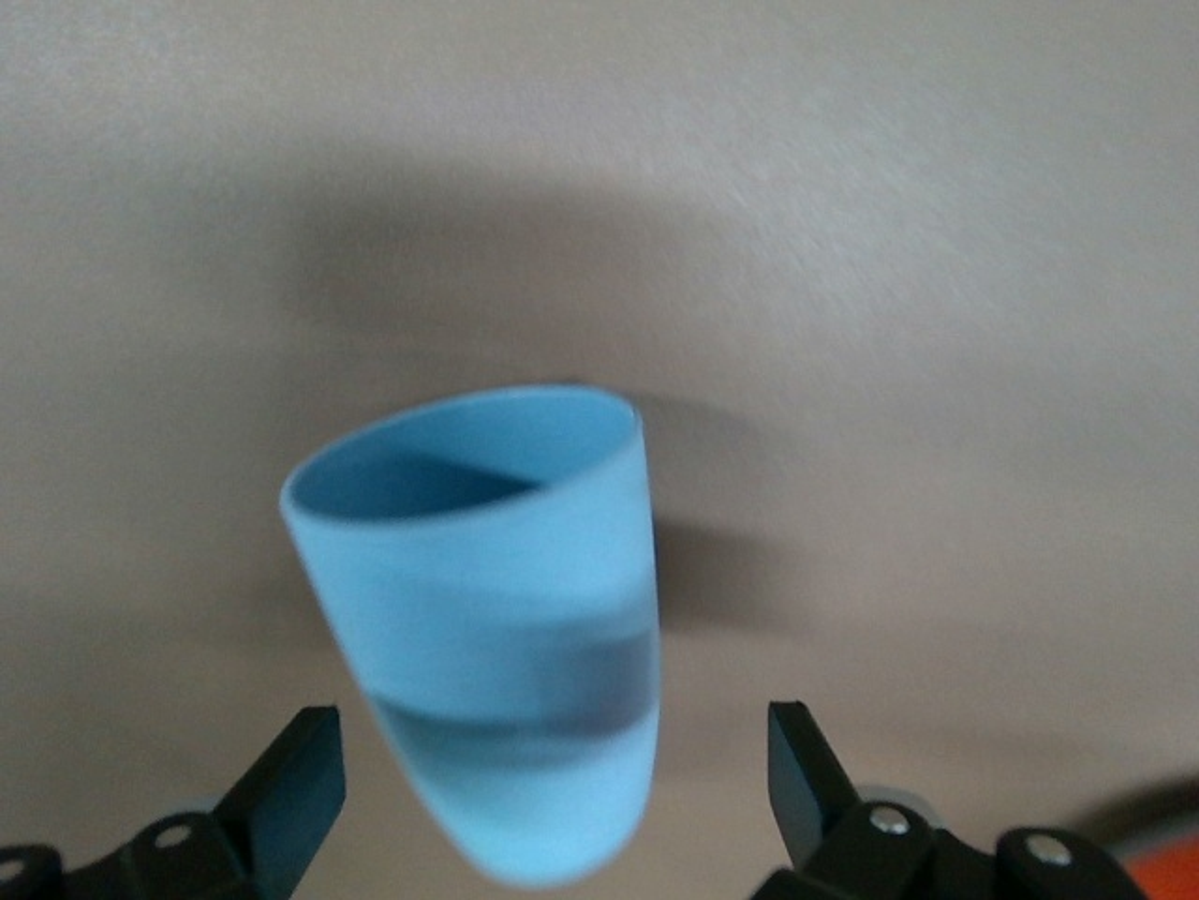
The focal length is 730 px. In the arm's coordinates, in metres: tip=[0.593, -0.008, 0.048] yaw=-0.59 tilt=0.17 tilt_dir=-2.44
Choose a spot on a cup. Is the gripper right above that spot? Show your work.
Cup: at (473, 533)
Going straight down, the gripper lands at: (556, 717)
Error right in the picture ≈ -0.010 m
Error up in the picture ≈ 0.055 m
Picture right, in the arm's axes = (cos(yaw), sin(yaw)) = (cos(-0.59), sin(-0.59)) = (0.831, -0.556)
Picture up, in the arm's axes = (-sin(yaw), cos(yaw)) = (0.556, 0.831)
Move = error right * picture right + error up * picture up = -0.010 * (0.831, -0.556) + 0.055 * (0.556, 0.831) = (0.022, 0.051) m
Goal = tip + move = (0.593, -0.008) + (0.022, 0.051) = (0.615, 0.043) m
Distance to move = sqrt(0.022^2 + 0.051^2) = 0.056 m
Lined up (within 0.02 m)? 0.056 >= 0.02, so no
